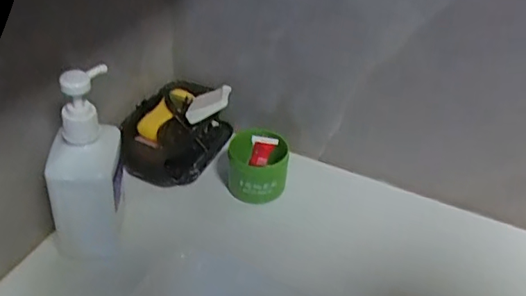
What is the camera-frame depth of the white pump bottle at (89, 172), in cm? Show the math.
Opposite edges: (76, 69), (89, 257)
Actual size across the line of sight ~ 17.9 cm
Size in pixels = sqrt((89 - 76)**2 + (257 - 69)**2) = 188 px
Focal length ~ 530 px
Distance = focal length * actual size / size in pixels = 530 * 17.9 / 188 = 50.5 cm
